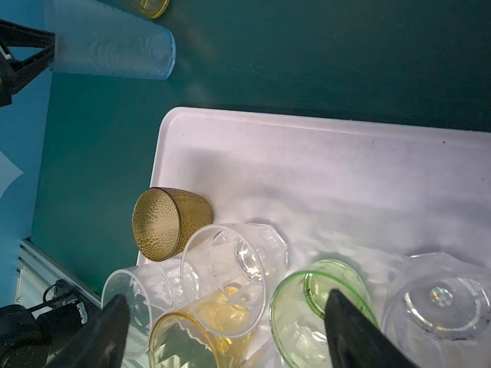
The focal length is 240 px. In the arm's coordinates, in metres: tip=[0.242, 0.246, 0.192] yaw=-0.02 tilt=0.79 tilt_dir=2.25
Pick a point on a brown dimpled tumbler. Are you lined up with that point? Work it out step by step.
Brown dimpled tumbler: pixel (171, 211)
Spot straight below the gripper: (313, 238)
Error right in the image: about -0.123 m
Error up in the image: about 0.027 m
Image right, in the arm's axes = (cos(yaw), sin(yaw)) = (cos(-0.02), sin(-0.02)) = (1.000, -0.020)
Image up, in the arm's axes = (-sin(yaw), cos(yaw)) = (0.020, 1.000)
Move = error right * image right + error up * image up = -0.123 * (1.000, -0.020) + 0.027 * (0.020, 1.000) = (-0.122, 0.029) m
Goal = tip + move = (0.242, 0.246) + (-0.122, 0.029) = (0.120, 0.275) m
Distance to move = sqrt((-0.122)^2 + 0.029^2) = 0.125 m
Lined up (within 0.02 m)? 0.125 >= 0.02, so no
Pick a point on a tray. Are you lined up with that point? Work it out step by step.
Tray: pixel (369, 194)
Spot straight below the gripper: (313, 238)
Error right in the image: about 0.051 m
Error up in the image: about 0.042 m
Image right, in the arm's axes = (cos(yaw), sin(yaw)) = (cos(-0.02), sin(-0.02)) = (1.000, -0.020)
Image up, in the arm's axes = (-sin(yaw), cos(yaw)) = (0.020, 1.000)
Move = error right * image right + error up * image up = 0.051 * (1.000, -0.020) + 0.042 * (0.020, 1.000) = (0.052, 0.041) m
Goal = tip + move = (0.242, 0.246) + (0.052, 0.041) = (0.294, 0.287) m
Distance to move = sqrt(0.052^2 + 0.041^2) = 0.066 m
Lined up (within 0.02 m)? 0.066 >= 0.02, so no
